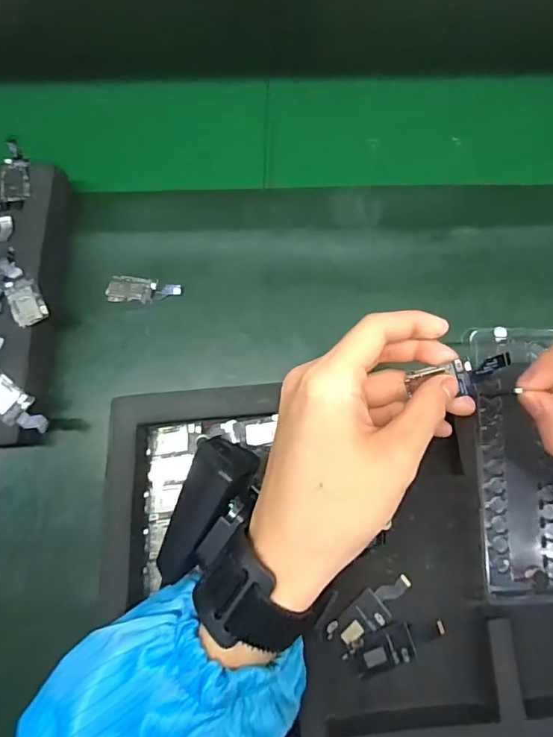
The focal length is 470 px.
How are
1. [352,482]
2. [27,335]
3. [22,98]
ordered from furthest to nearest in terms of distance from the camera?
[22,98] > [27,335] > [352,482]

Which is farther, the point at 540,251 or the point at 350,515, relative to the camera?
the point at 540,251

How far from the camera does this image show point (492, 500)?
0.308 meters

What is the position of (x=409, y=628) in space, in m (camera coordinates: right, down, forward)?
(0.088, 0.160, 0.327)

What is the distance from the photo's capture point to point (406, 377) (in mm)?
263

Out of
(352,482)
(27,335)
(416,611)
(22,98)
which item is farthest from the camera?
(22,98)

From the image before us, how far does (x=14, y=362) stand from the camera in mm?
369

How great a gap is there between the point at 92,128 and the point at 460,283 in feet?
2.602

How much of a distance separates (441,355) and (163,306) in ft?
0.774

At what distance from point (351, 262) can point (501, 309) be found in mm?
131

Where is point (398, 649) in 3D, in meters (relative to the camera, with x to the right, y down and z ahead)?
(0.081, 0.171, 0.326)

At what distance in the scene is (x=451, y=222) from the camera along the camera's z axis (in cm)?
36.4

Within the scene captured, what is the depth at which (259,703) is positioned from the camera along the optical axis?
0.245 m

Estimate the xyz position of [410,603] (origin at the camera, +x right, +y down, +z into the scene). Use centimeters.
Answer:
(9.1, 14.8, 33.1)

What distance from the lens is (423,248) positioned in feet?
1.225

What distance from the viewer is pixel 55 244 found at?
15.56 inches

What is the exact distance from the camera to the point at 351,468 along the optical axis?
0.222 meters

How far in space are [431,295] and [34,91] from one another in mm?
877

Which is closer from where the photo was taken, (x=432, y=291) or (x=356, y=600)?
(x=356, y=600)

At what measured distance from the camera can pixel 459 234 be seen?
36.4 centimetres

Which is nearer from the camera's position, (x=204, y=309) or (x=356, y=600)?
(x=356, y=600)

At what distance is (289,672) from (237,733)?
0.035m

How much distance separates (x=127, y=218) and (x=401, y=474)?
32.4cm
